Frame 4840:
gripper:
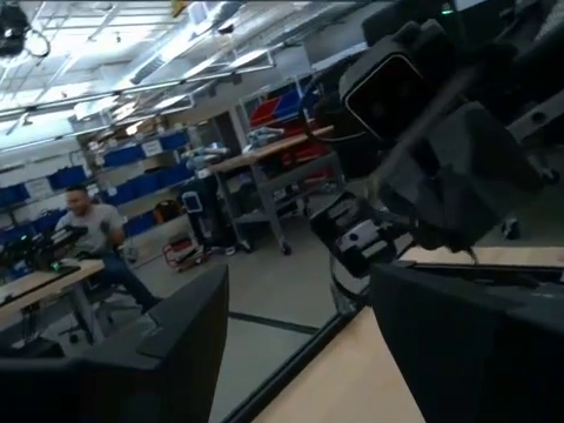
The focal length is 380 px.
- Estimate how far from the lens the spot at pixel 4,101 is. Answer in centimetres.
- 507 centimetres
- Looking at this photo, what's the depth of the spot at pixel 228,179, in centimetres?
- 404 centimetres
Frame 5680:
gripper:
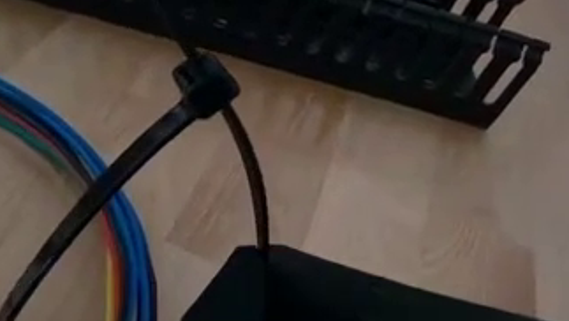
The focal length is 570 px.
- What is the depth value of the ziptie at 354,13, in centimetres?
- 24 centimetres
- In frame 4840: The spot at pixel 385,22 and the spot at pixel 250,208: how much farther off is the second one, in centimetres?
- 381 centimetres
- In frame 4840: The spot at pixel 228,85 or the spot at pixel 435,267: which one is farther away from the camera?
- the spot at pixel 228,85
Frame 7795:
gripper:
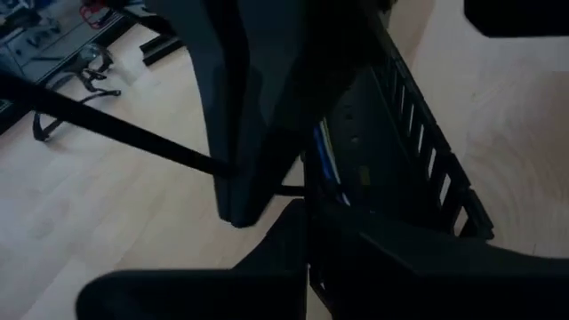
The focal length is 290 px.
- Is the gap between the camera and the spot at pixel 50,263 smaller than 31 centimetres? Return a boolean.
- true
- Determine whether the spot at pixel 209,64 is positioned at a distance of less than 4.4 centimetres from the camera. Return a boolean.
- false
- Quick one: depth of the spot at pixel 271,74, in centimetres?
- 8 centimetres
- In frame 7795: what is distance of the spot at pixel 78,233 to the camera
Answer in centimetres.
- 21 centimetres
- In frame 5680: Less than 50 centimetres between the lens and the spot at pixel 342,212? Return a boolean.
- true
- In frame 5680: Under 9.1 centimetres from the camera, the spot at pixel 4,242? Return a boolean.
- false
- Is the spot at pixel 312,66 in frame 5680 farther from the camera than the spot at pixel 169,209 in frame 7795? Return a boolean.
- true
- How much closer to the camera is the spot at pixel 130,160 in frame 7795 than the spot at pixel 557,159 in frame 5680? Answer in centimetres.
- 4 centimetres
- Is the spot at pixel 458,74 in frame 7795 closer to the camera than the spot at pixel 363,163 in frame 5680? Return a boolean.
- true
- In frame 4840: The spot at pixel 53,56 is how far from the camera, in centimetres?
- 471 centimetres
